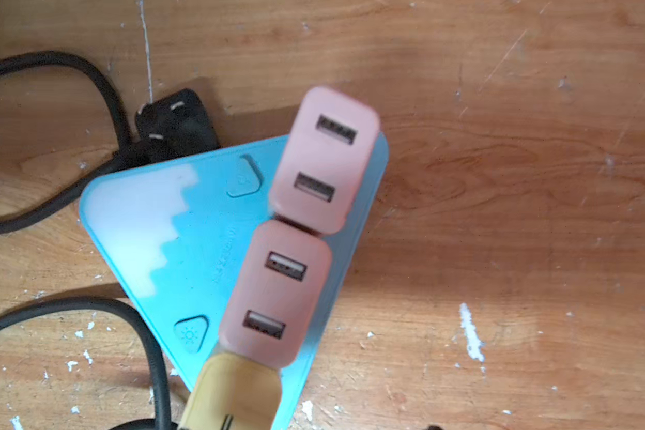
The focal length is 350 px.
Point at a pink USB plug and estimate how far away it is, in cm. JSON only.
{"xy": [337, 126], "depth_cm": 10.8}
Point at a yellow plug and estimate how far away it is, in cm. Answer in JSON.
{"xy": [233, 402], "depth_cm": 10.4}
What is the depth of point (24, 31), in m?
0.21
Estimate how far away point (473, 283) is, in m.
0.18
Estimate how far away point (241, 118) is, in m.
0.19
